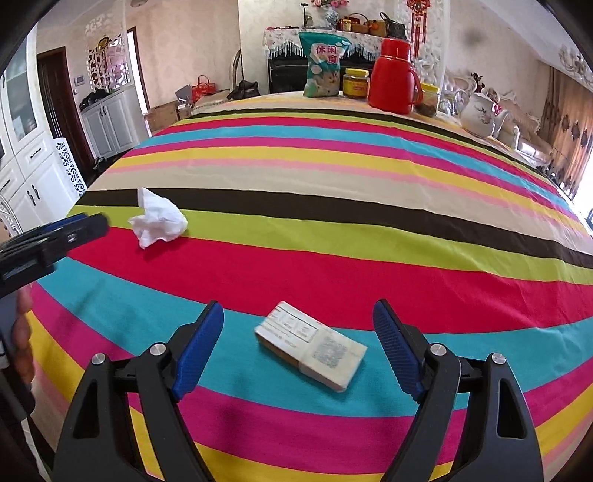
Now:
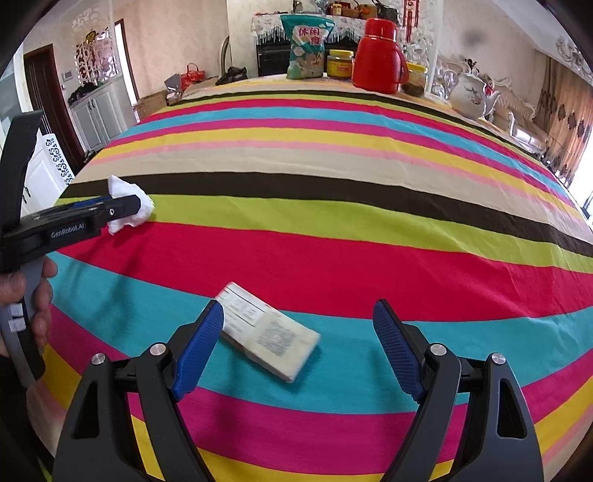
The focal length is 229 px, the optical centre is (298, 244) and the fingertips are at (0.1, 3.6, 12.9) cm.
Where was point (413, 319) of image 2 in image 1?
[438, 332]
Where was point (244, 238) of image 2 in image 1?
[284, 258]
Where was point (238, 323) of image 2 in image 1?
[293, 340]
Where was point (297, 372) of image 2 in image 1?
[347, 381]
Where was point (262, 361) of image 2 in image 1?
[317, 373]
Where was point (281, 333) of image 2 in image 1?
[333, 347]
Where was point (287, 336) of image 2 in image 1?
[339, 350]
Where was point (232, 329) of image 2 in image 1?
[286, 345]
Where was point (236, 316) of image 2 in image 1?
[290, 333]
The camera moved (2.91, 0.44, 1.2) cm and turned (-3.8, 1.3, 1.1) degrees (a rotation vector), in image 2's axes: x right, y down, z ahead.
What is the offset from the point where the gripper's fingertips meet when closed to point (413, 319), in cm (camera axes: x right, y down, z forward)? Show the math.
Match in image 1: (438, 332)
Lens distortion: too large to triangulate
Depth ≈ 14.0 cm
Right of the camera ≈ 8.1 cm
Down from the camera ≈ 5.2 cm
From the fingertips = (right, down, depth) - fingertips = (8.1, 5.2, 14.0) - (0.1, 3.6, 12.9) = (8.0, 1.6, 1.1) cm
Between the fingers? no
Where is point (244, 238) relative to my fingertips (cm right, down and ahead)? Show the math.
Match in image 1: (284, 258)
Lens distortion: small
With the camera's turn undone = (284, 258) rotated by (3.8, -1.3, -1.1) degrees = (279, 243)
Parallax in x = 279 - 244 = 35 px
Pixels from centre = 279 - 298 = -19 px
Depth = (focal length * move right - pixels from centre * move ahead) / parallax = (229 * 2.91 - (-19) * 1.2) / 35 = (666.39 - (-22.8)) / 35 = 689.19 / 35 = 19.7 cm
Right of the camera = (x - centre x) * depth / focal length = (244 - 298) * 19.7 / 229 = -4.6 cm
Down from the camera = (y - centre y) * depth / focal length = (238 - 244) * 19.7 / 229 = -0.5 cm
From the fingertips = (right, down, depth) - fingertips = (-4.6, -0.5, 19.7) - (0.1, 3.6, 12.9) = (-4.7, -4.1, 6.8) cm
Between the fingers? no
